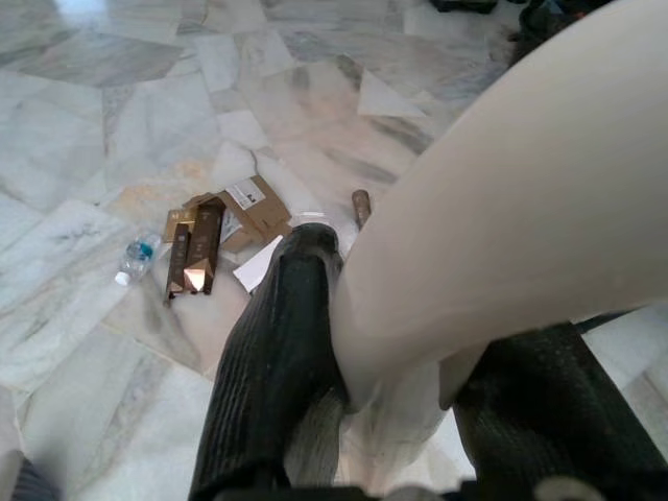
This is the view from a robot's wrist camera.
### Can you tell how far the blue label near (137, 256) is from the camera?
0.929 m

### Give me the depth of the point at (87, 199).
1.032 m

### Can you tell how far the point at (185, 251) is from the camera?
0.911 m

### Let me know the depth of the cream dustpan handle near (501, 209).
0.067 m

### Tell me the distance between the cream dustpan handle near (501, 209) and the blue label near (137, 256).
0.978 m

